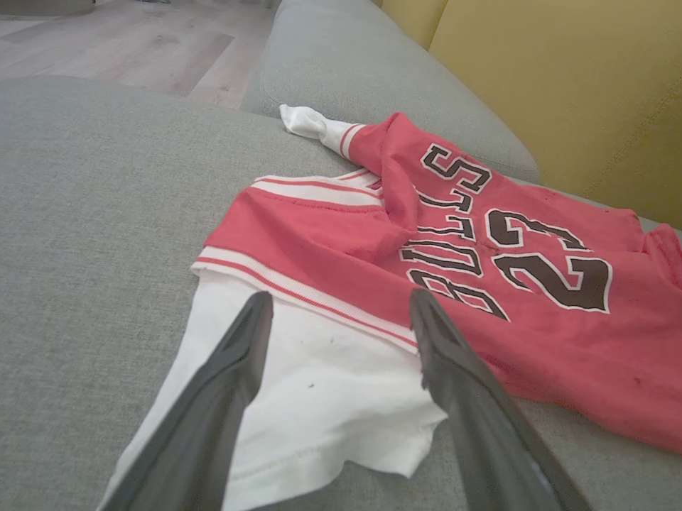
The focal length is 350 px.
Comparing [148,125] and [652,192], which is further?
[652,192]

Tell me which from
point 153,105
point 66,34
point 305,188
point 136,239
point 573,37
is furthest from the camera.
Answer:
point 66,34

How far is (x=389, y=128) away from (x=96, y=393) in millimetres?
260

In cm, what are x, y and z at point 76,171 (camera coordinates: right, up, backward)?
(-17.2, 5.5, -22.2)

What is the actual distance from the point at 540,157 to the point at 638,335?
59.0cm

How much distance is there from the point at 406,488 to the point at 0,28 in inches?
77.89

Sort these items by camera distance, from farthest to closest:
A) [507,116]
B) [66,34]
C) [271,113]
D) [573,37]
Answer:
[66,34]
[507,116]
[573,37]
[271,113]

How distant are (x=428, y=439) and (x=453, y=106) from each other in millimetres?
680

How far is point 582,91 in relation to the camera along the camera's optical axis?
2.146 ft

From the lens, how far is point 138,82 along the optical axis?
121.2 centimetres

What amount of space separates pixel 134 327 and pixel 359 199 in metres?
0.146

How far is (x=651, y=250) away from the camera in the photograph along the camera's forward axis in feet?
0.976

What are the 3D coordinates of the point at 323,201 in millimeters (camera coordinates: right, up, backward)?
(-11, 33, -215)

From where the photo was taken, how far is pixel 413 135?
272 millimetres

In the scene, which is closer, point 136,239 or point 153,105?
point 136,239

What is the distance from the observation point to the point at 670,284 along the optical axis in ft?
0.757

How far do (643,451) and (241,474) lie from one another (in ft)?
0.703

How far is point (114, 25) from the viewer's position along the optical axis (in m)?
1.611

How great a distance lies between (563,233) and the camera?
0.281 meters

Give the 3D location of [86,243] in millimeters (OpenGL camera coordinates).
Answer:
(-134, 6, -179)

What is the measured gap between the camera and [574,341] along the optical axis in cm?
21.7

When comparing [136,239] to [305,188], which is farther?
[305,188]

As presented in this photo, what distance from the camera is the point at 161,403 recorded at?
127 mm
